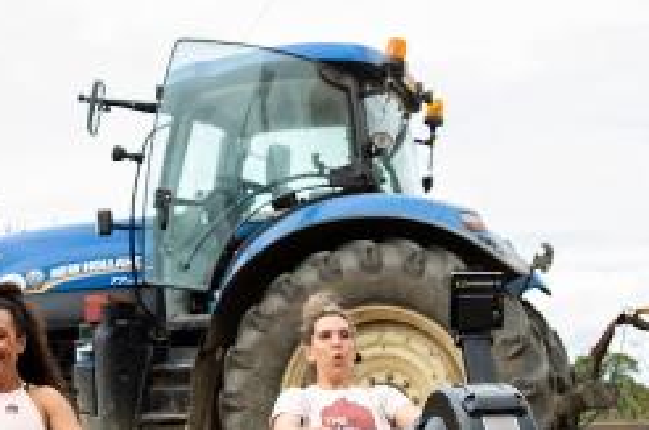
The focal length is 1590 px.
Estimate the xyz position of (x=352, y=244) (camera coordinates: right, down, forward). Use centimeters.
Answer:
(14, 15, 795)

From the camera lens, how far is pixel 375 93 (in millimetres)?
8781

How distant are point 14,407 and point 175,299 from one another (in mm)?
4173

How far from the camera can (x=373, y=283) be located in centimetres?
785

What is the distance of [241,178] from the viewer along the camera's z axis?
28.6 feet

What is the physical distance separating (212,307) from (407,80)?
5.59ft

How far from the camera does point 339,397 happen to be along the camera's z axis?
17.4 ft

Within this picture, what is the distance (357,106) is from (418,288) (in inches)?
51.5

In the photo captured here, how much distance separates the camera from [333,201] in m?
8.13

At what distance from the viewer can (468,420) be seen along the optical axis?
3.44m

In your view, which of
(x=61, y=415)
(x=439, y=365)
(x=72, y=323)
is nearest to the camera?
(x=61, y=415)

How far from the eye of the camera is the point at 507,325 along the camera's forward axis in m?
7.78

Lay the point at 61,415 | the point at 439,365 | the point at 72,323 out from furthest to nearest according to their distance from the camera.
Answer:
the point at 72,323, the point at 439,365, the point at 61,415

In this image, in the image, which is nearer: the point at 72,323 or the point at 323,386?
the point at 323,386

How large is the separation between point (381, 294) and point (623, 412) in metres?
5.65

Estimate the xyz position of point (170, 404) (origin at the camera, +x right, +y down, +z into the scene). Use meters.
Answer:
(-0.84, 1.03, 8.61)

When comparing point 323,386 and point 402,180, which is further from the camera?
point 402,180

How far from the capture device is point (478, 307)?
161 inches

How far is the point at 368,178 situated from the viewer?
8578 millimetres

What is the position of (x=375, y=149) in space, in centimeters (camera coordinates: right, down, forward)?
(28, -36, 865)

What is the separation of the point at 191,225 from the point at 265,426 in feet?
4.59

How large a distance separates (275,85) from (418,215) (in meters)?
1.24

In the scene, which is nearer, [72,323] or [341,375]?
[341,375]
